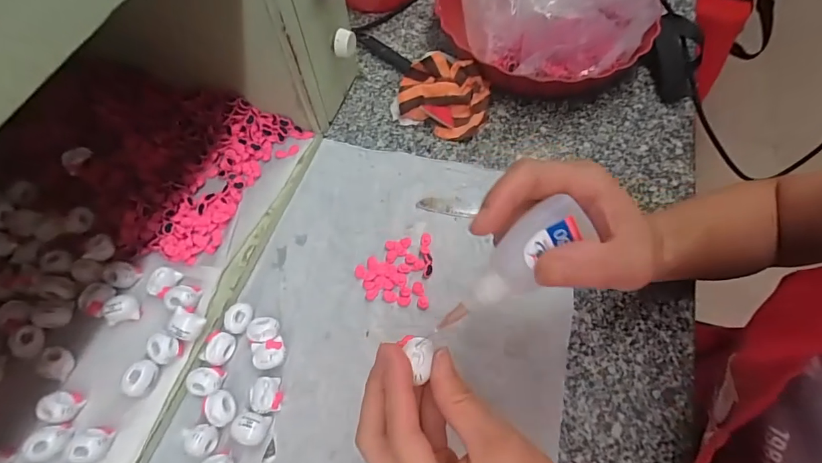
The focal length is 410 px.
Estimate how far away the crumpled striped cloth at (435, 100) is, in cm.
44.9
